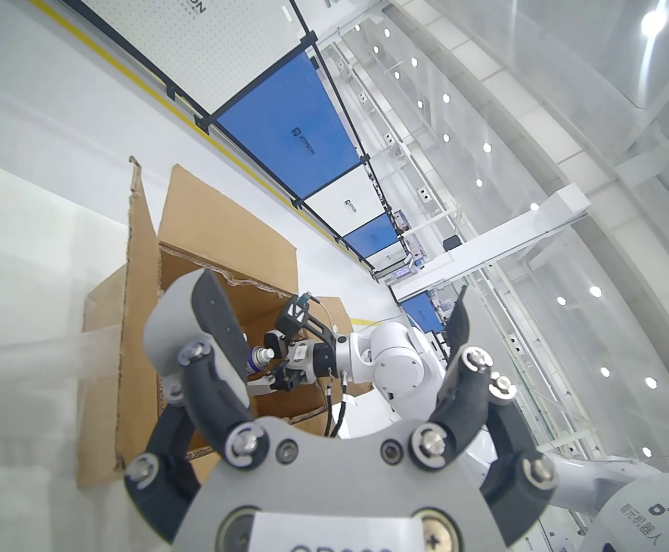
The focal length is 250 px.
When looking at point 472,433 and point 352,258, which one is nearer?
point 472,433

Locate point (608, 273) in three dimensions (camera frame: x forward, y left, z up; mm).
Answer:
(4380, -5110, 59)

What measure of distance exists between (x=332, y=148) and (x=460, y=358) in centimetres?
300.4

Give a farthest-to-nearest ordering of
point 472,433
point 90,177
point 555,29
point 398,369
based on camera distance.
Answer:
1. point 555,29
2. point 90,177
3. point 398,369
4. point 472,433

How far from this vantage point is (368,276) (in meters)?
5.314

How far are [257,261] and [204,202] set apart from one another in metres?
0.133

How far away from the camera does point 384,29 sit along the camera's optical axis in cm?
573.3

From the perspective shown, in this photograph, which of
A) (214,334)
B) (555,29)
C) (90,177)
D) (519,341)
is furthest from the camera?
(519,341)

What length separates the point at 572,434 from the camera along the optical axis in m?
5.177

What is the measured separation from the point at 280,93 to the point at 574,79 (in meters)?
4.866

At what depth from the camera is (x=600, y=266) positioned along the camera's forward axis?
4.460 metres

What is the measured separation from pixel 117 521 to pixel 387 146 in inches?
283.20

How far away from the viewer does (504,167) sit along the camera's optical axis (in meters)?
5.196

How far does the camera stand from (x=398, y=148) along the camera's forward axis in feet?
21.077

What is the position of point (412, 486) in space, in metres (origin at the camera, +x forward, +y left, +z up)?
(0.052, -0.016, -0.046)

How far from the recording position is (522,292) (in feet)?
20.011

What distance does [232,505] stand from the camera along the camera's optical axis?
50 mm

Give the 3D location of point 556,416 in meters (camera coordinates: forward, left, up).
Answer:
(5.537, -5.138, -3.328)

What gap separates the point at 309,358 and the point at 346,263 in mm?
3820

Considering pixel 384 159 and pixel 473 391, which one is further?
pixel 384 159

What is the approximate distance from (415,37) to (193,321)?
304.59 inches

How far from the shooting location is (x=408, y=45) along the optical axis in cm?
554.0

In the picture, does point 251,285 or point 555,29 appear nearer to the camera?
point 251,285
